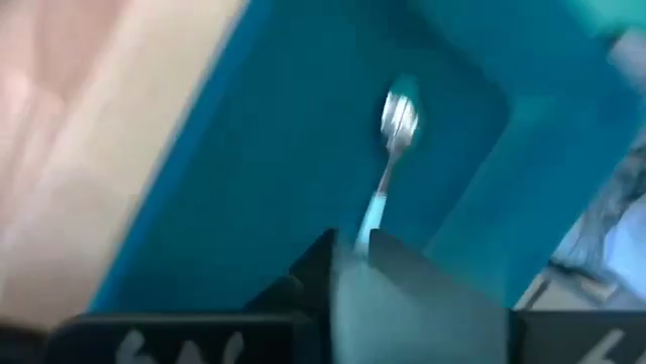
Prompt: As seen in the photo, which lies farther from the camera: point (171, 96) or point (247, 284)?
Response: point (247, 284)

Prompt: Where along the depth axis is point (132, 181), counting from the camera in meters? Roughly is fine. Leave out the unit.
Response: 0.16

Prompt: Which has the lower depth value, point (152, 14) or point (218, 213)?
Response: point (152, 14)

